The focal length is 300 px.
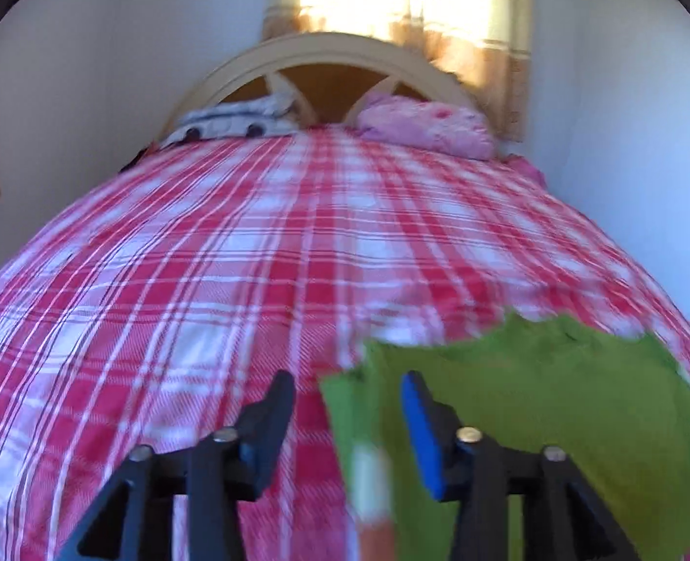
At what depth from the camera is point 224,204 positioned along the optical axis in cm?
46.6

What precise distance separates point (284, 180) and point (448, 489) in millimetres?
607

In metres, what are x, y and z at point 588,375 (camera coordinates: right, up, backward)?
(0.236, -0.086, -0.204)

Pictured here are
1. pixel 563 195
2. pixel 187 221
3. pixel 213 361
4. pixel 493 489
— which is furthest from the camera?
pixel 563 195

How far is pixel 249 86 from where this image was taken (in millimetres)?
1250

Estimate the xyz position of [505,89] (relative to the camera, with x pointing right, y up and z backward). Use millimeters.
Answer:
(919, 1127, -1278)

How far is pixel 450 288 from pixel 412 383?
22.0 cm

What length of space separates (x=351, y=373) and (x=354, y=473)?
6.7cm

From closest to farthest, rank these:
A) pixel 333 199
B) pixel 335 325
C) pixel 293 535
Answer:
pixel 293 535 → pixel 335 325 → pixel 333 199

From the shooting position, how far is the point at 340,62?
120.7 centimetres

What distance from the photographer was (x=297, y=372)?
0.207 m

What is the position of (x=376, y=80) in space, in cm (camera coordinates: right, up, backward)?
(15.7, 102.7, -126.8)

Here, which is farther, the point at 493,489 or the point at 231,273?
the point at 231,273

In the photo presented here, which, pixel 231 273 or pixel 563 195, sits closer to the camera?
pixel 231 273

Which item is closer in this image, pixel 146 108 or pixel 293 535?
pixel 293 535

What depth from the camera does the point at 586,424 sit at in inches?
6.15

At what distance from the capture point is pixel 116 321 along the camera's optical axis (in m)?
0.226

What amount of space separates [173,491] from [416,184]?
655 mm

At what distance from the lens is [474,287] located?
0.297 meters

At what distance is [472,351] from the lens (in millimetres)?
227

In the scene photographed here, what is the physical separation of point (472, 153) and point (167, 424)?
1257mm

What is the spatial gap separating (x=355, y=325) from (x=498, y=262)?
24.2 centimetres

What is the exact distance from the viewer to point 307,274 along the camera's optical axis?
1.005 feet
